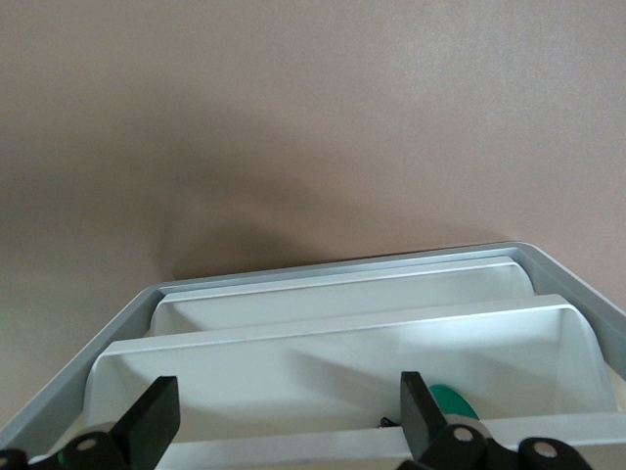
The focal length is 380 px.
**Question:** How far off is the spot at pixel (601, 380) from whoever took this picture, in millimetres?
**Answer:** 167 millimetres

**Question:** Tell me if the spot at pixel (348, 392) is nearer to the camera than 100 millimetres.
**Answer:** nope

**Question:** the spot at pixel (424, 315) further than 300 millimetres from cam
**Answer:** nope

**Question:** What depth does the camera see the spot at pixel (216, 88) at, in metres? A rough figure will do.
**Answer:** 0.24 metres

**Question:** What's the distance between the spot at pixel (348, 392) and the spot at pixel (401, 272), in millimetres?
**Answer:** 87 millimetres

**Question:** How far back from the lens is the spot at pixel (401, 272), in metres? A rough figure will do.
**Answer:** 0.25 metres

